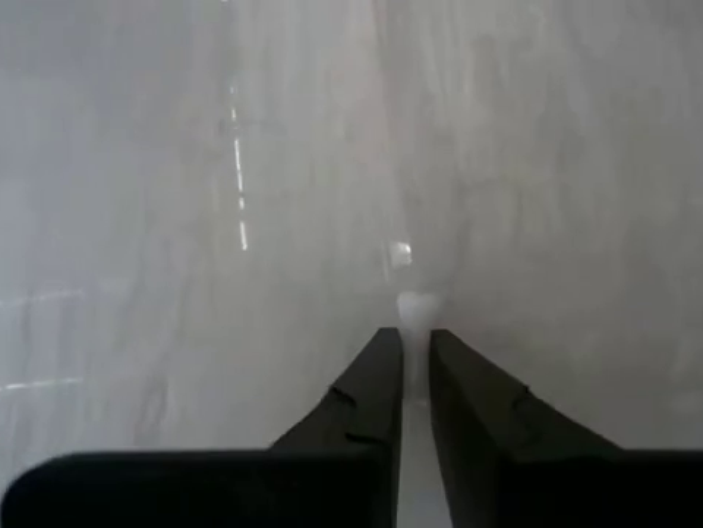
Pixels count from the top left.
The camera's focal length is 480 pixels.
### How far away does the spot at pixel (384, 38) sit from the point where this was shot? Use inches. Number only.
4.8

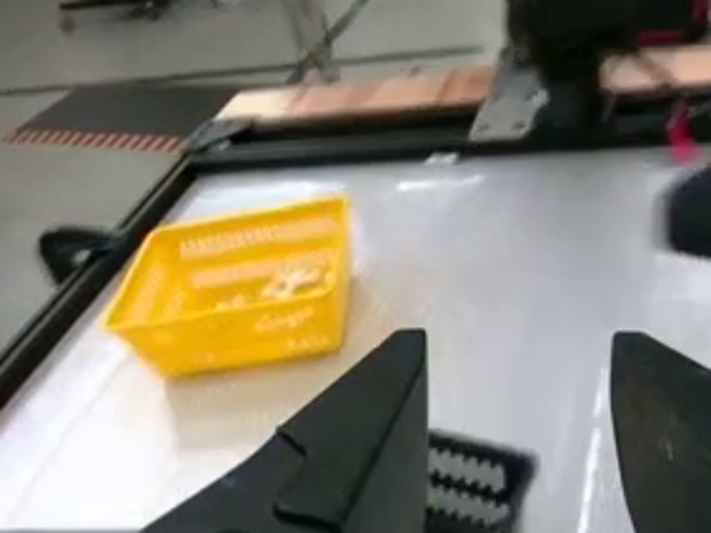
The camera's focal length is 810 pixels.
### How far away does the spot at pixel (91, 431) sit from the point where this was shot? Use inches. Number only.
21.5

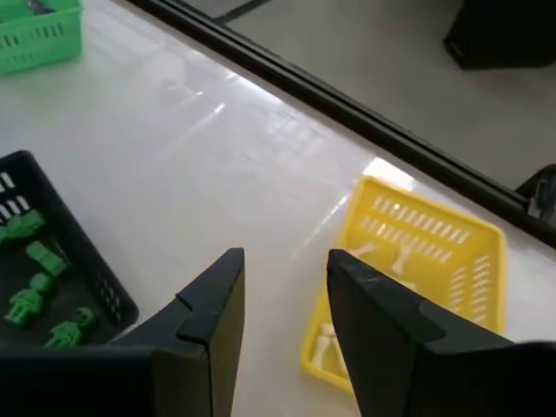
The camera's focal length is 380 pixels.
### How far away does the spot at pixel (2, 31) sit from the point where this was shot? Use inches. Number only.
12.9

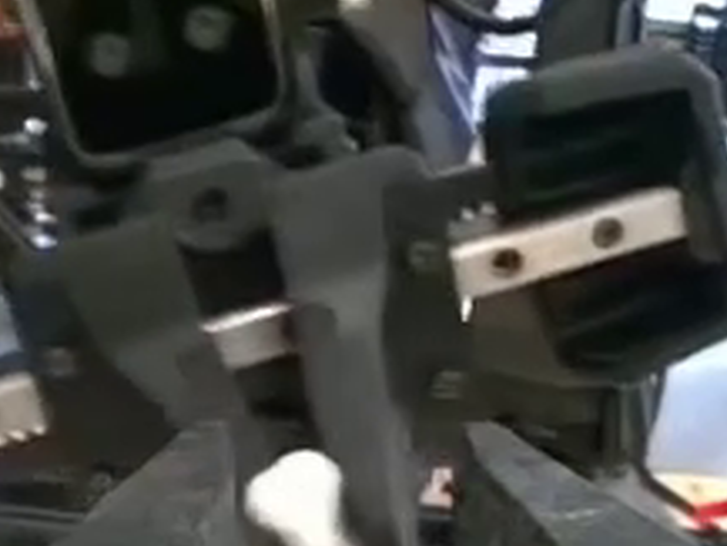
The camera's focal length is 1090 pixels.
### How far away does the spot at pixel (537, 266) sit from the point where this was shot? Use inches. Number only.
8.0

